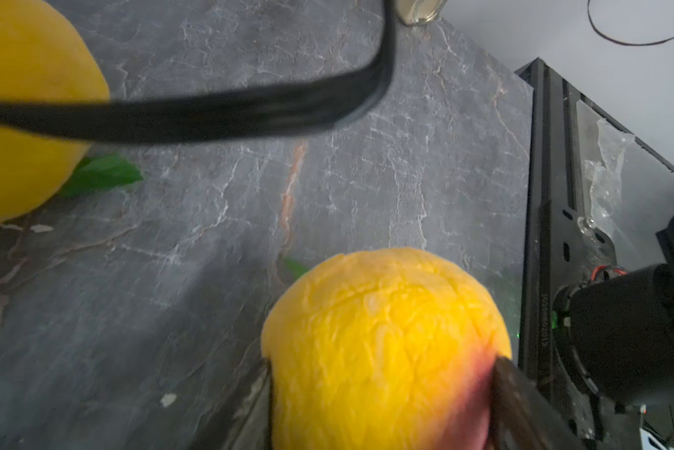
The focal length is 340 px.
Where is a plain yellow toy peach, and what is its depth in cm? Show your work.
Pixel: (386, 340)
Edges: (272, 365), (492, 365)
Apparent span = 492 - 272 = 220 px
True span: about 5.3 cm
Depth = focal length * true span / apparent span = 340 * 5.3 / 220 = 8.2 cm
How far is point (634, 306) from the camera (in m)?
0.176
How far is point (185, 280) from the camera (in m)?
0.144
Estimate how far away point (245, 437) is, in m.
0.072
